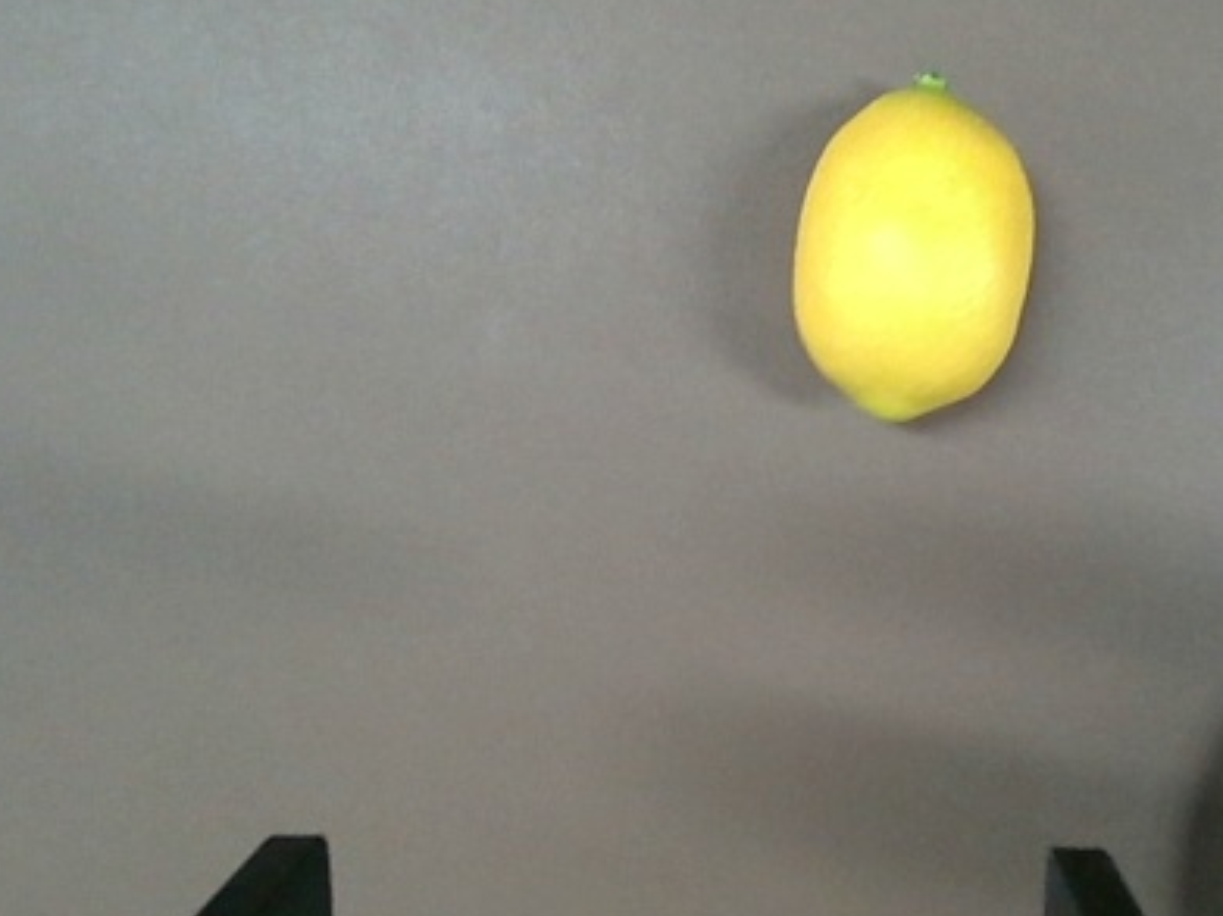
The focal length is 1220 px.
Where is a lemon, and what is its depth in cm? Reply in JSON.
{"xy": [914, 261], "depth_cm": 29.7}
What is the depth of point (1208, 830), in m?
0.376
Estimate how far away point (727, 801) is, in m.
0.376
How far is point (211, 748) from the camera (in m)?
0.376
